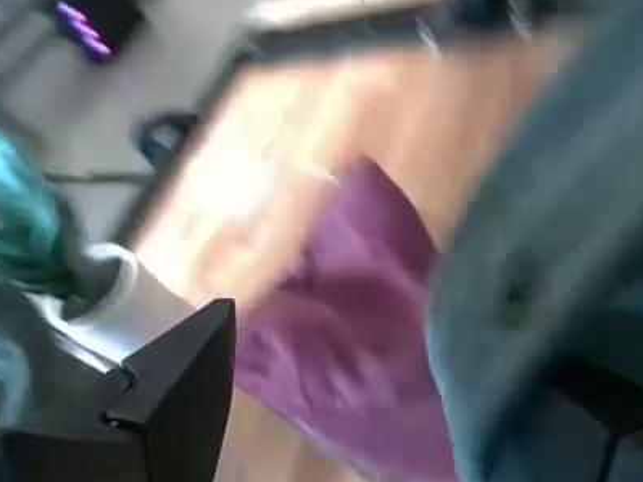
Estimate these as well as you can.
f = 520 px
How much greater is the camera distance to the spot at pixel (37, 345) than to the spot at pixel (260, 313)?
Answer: 0.054 m
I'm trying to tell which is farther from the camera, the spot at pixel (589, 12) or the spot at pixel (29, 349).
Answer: the spot at pixel (589, 12)
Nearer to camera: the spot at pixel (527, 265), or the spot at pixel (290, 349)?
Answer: the spot at pixel (527, 265)
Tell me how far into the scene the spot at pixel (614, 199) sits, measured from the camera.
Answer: 0.075 m
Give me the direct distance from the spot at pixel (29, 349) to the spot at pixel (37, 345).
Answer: 0.006 m
